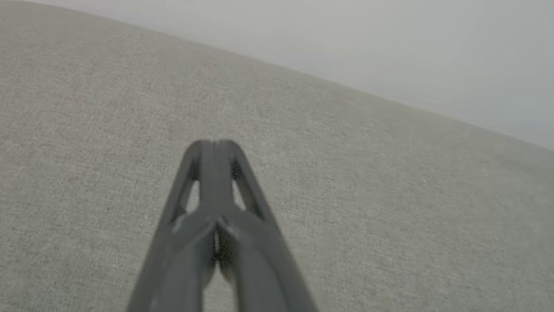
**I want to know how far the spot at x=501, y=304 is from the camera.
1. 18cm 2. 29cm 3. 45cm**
2.

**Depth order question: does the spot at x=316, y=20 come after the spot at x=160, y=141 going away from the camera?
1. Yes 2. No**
1.

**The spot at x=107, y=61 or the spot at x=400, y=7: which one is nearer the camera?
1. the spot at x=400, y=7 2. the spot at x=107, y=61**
2.

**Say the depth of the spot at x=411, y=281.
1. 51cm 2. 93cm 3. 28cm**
3.

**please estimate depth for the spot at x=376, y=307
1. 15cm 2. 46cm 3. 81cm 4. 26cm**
4.

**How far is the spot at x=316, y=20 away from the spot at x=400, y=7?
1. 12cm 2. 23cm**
1.

